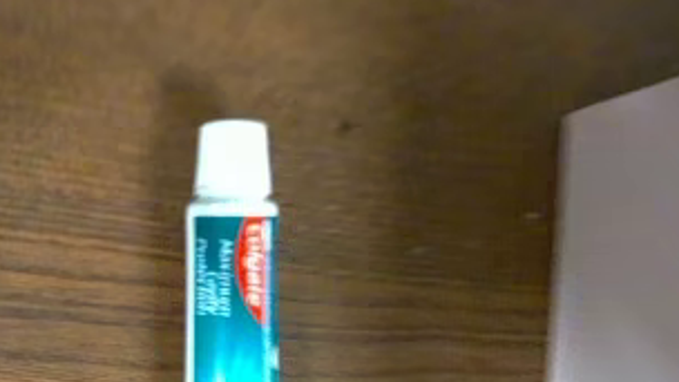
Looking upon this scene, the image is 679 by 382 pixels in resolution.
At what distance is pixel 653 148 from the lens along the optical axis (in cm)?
18.9

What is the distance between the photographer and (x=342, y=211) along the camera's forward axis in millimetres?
197

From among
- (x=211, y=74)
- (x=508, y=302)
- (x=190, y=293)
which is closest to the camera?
(x=190, y=293)

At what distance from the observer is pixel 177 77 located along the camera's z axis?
0.613 ft

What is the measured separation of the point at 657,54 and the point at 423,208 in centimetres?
9.0

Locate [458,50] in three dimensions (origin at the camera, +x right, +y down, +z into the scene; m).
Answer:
(0.032, -0.039, 0.214)

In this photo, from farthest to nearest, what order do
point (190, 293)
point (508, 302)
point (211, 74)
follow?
point (508, 302) → point (211, 74) → point (190, 293)

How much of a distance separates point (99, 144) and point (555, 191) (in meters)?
0.128

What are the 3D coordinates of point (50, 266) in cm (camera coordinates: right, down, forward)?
(-7.1, 1.9, 17.0)

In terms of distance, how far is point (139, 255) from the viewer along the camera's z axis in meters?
0.178

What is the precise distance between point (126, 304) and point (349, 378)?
0.062 metres

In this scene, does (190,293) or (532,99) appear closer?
(190,293)

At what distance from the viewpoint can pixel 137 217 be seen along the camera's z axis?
17.9cm

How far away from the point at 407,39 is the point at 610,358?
0.325 feet

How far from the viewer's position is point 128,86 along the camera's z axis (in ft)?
0.598

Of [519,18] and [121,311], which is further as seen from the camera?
[519,18]

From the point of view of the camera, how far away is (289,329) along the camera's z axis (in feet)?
0.619

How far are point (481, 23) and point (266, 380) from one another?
11.9 cm

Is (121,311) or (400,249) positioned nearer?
(121,311)

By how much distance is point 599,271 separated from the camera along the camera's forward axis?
0.656 feet

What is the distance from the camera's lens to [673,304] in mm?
175

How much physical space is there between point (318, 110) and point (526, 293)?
0.256ft

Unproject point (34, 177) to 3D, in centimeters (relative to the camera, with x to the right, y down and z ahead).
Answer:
(-7.5, -0.4, 17.2)
